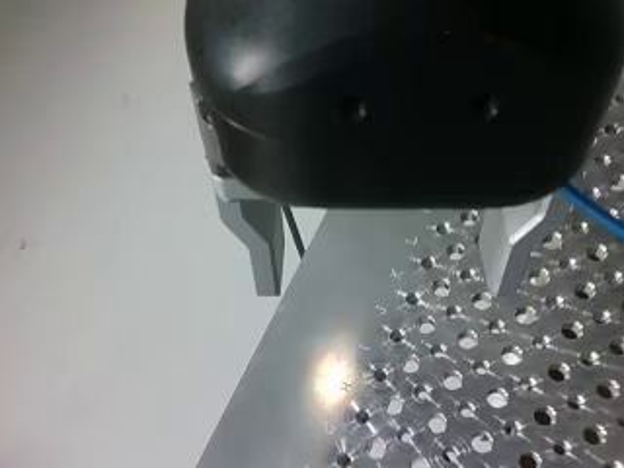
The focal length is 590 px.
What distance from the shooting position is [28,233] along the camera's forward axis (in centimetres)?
126.6

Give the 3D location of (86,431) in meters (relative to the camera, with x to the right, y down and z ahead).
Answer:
(-0.385, 0.339, 1.030)

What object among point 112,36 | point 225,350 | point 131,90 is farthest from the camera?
point 112,36

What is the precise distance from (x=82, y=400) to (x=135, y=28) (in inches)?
35.76

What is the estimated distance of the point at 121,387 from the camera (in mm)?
1048

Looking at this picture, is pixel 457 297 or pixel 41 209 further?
pixel 41 209

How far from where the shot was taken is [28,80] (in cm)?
149.7

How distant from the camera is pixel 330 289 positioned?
294 millimetres

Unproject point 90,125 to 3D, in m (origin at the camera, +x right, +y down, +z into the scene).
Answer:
(-0.495, -0.242, 1.371)

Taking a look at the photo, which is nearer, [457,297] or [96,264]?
[457,297]

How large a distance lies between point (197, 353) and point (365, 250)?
2.615 feet

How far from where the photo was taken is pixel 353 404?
26.5 centimetres

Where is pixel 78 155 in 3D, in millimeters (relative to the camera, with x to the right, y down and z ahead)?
(-509, -172, 1335)

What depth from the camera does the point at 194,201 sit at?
1.193 m

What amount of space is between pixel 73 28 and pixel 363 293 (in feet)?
4.966

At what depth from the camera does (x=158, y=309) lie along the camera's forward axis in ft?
3.603

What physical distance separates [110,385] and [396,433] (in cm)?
90.9

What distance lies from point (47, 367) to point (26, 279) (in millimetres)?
204

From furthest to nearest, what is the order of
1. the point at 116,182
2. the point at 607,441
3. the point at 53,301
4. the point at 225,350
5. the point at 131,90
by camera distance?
the point at 131,90, the point at 116,182, the point at 53,301, the point at 225,350, the point at 607,441

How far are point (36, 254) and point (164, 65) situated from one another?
0.513 meters

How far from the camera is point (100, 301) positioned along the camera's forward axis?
1142 mm

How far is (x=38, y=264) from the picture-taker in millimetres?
1223
